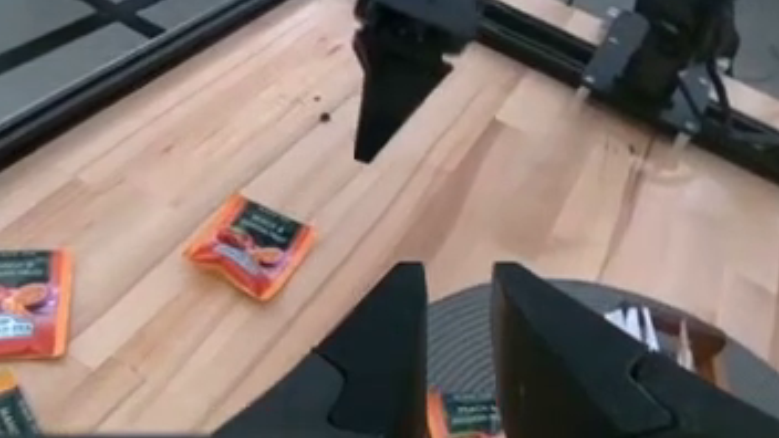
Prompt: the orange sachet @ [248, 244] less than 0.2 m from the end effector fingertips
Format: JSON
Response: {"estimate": false}

